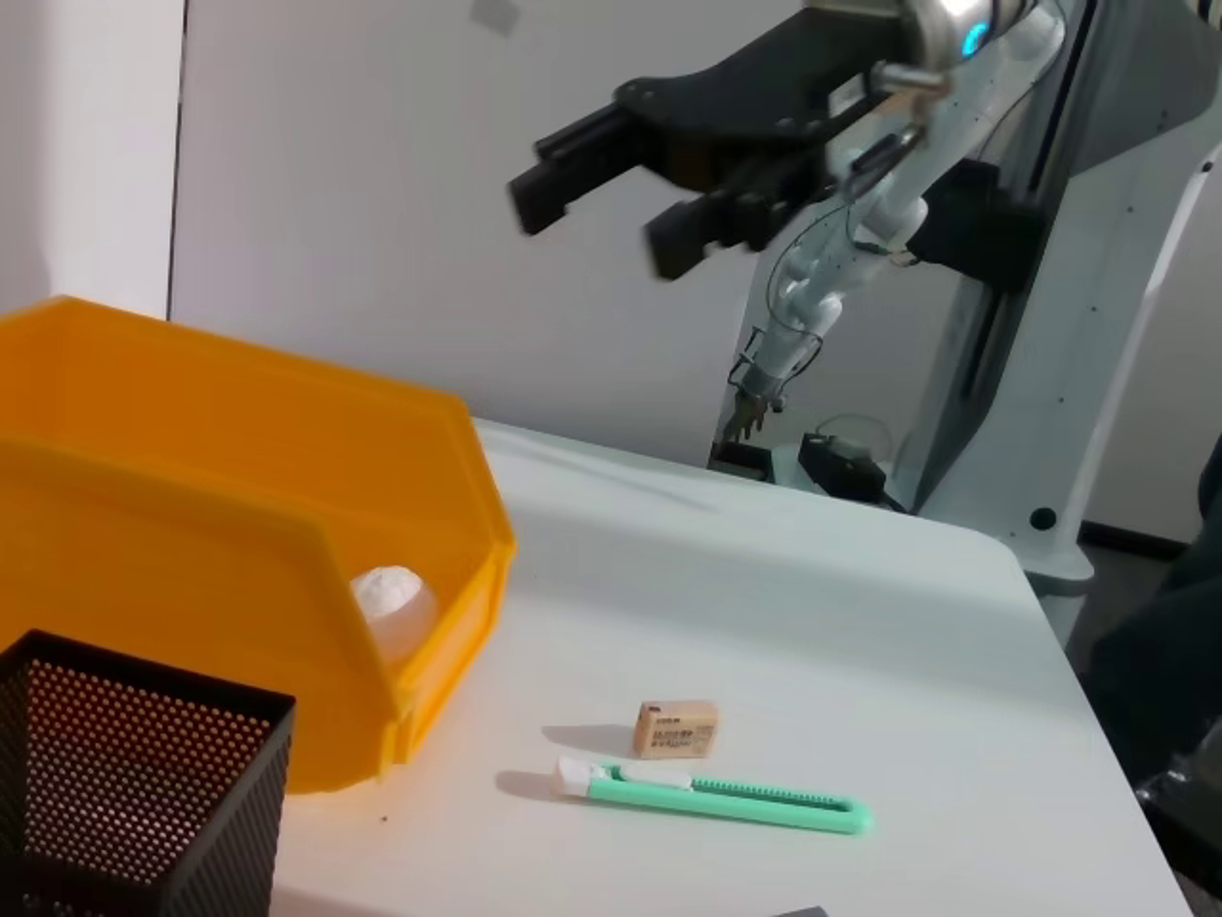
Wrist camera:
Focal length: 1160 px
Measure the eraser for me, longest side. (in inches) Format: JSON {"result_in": 1.4}
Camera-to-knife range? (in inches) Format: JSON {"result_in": 17.7}
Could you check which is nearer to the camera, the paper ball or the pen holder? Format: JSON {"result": "pen holder"}
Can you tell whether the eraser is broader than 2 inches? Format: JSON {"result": false}
